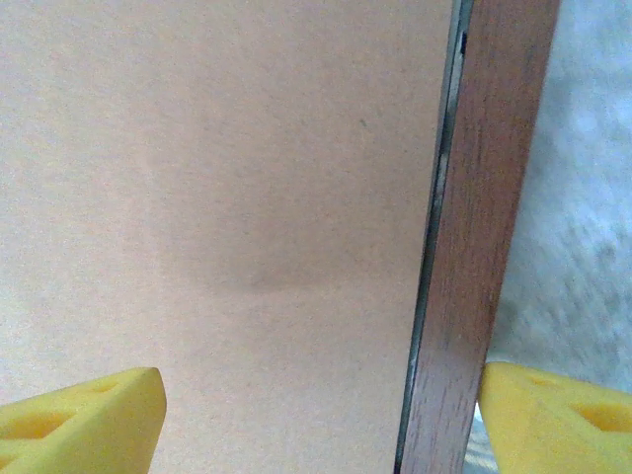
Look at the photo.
the spot at (494, 424) vs the spot at (267, 325) farther: the spot at (267, 325)
the spot at (494, 424)–the spot at (267, 325) distance: 7.0 cm
measured depth of the spot at (388, 315): 11.2 cm
range to the spot at (536, 36): 7.5 cm
estimated depth of the spot at (507, 192): 8.2 cm
the spot at (265, 443) distance from viewpoint: 14.0 cm
sensor-to-spot at (492, 313) distance: 8.8 cm
